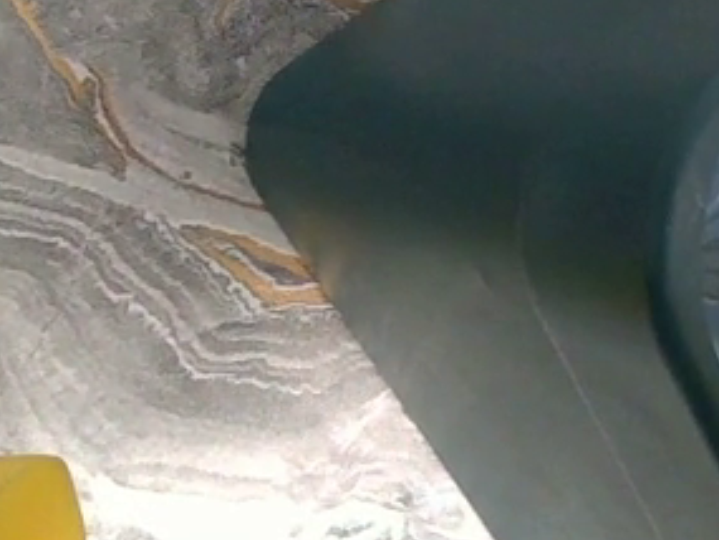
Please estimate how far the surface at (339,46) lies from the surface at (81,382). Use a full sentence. As the crow flies, the surface at (339,46) to the surface at (81,382) is 2.0 inches.
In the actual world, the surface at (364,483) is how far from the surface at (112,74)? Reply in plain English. Straight-line distance, the surface at (364,483) to the surface at (112,74): 2.6 inches.
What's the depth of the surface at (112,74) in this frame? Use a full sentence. The distance from the camera to the surface at (112,74) is 4.7 inches.
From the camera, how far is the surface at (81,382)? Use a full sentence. From the lens, the surface at (81,382) is about 4.9 inches away.
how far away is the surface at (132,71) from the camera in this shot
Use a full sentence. The estimated depth of the surface at (132,71) from the camera is 4.7 inches.
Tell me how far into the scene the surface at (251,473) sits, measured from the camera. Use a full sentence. Along the camera's viewing axis, the surface at (251,473) is 5.4 inches out.
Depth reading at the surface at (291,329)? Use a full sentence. Relative to the camera, the surface at (291,329) sits at a depth of 5.4 inches.
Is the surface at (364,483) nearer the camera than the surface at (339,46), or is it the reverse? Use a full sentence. Between the surface at (339,46) and the surface at (364,483), the nearer to the camera turns out to be the surface at (339,46).
